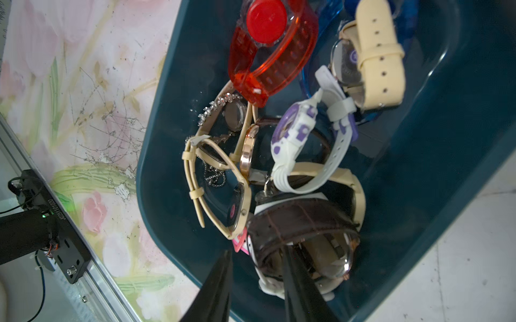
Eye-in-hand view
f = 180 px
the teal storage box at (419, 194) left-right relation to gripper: Right.
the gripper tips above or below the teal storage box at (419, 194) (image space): Below.
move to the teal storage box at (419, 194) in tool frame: 7.9 cm to the right / 3.3 cm up / 0.9 cm forward.
